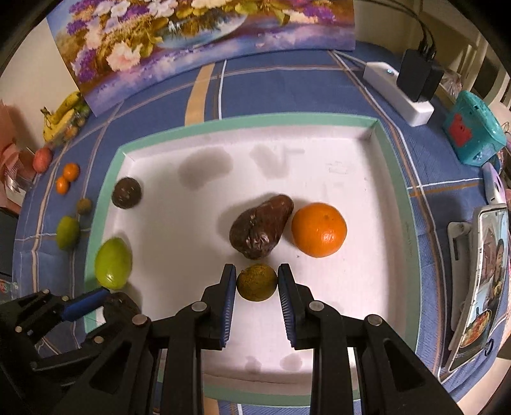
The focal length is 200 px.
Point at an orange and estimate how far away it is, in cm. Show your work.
Pixel: (318, 229)
Endpoints: (313, 202), (324, 257)
Size in the image = sqrt((324 - 313)^2 + (257 - 202)^2) = 56 px
Real size ≈ 3.6 cm
Distance from the camera = focal length * real size / size in the image = 200 * 3.6 / 56 = 12.9 cm
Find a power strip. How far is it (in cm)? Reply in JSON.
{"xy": [400, 95], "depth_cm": 15.8}
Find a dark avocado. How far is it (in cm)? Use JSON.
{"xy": [260, 227], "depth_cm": 12.5}
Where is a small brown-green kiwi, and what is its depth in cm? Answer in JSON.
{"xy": [256, 282], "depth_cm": 11.4}
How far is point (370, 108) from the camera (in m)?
0.182
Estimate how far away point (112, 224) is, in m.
0.182
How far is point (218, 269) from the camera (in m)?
0.150
